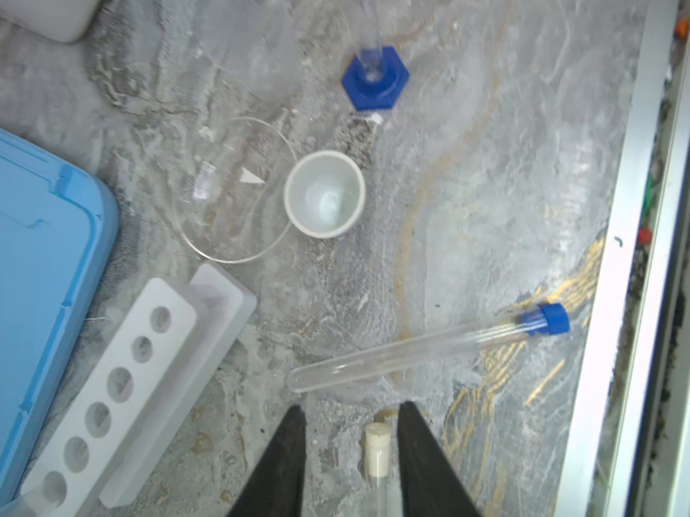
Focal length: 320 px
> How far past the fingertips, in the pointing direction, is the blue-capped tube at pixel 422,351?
Approximately 8.2 centimetres.
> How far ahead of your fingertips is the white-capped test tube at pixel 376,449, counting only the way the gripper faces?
Approximately 5.0 centimetres.
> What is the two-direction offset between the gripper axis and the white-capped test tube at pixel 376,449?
Right by 1.6 centimetres, then down by 9.1 centimetres.
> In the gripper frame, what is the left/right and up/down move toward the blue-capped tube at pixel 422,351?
Right by 4.5 centimetres, then down by 5.6 centimetres.
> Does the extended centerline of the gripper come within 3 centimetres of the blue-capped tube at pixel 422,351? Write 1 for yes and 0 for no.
0
